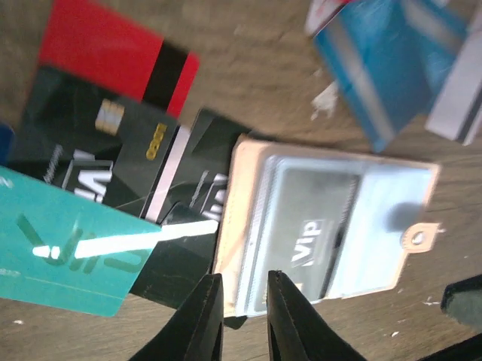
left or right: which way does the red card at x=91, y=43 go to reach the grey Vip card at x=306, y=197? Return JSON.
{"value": "right"}
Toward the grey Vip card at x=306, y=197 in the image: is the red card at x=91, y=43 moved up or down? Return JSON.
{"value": "down"}
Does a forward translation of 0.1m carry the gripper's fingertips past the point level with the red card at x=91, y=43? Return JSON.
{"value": true}
